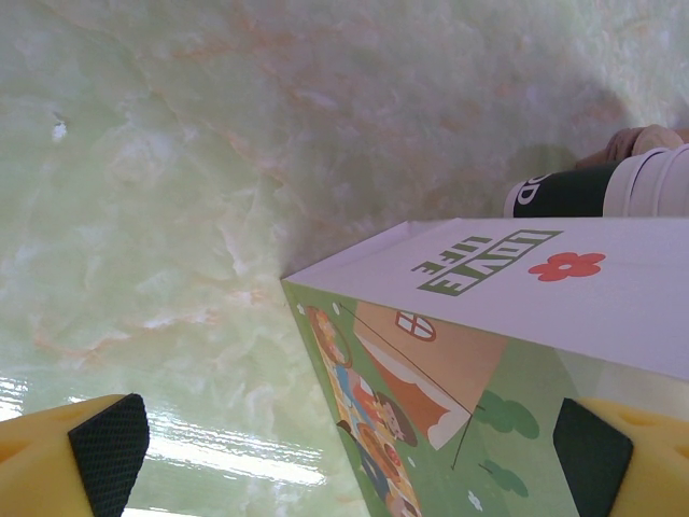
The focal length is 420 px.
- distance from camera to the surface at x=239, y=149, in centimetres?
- approximately 25.5 cm
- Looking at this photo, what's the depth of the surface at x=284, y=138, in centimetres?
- approximately 26.8 cm
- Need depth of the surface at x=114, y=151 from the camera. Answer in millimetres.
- approximately 222 mm
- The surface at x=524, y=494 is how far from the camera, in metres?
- approximately 0.145 m
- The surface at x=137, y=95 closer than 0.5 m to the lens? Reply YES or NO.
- YES
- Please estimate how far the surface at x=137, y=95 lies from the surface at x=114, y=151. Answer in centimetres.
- approximately 3.3 cm
